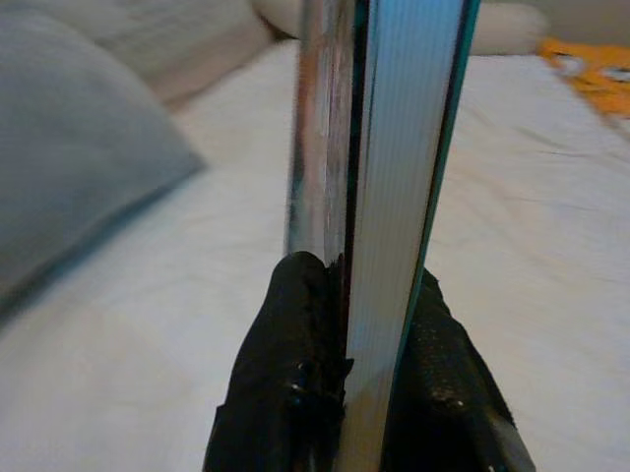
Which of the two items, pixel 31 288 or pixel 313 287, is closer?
pixel 313 287

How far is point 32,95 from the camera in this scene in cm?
34.1

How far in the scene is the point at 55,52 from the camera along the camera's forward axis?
1.234ft

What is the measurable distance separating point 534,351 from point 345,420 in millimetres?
321

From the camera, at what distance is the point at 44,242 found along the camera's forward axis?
338 mm

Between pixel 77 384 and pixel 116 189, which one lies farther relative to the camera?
pixel 116 189

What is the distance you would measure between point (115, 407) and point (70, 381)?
46 mm

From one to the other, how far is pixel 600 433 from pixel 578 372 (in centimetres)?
4.7

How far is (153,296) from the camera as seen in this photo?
14.15 inches

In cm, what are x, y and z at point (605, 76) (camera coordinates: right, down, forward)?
(63.3, -34.1, 86.5)

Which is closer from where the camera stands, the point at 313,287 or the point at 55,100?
the point at 313,287

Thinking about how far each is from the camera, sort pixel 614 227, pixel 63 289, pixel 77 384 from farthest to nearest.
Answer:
pixel 614 227 > pixel 63 289 > pixel 77 384

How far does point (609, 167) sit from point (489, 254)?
30.4cm

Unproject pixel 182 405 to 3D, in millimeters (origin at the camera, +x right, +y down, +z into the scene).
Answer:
(-96, 125, 284)

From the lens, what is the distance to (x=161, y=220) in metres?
0.447

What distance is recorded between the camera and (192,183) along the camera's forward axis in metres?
0.507

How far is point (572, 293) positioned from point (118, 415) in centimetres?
40.2

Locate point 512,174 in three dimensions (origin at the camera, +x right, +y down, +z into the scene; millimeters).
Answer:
(274, -81, 552)

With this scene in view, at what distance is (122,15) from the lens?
60.4 cm

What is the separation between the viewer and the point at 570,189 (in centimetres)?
52.3

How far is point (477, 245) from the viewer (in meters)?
0.430

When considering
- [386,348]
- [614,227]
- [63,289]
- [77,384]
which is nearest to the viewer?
[386,348]

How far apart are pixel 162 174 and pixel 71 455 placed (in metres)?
0.281
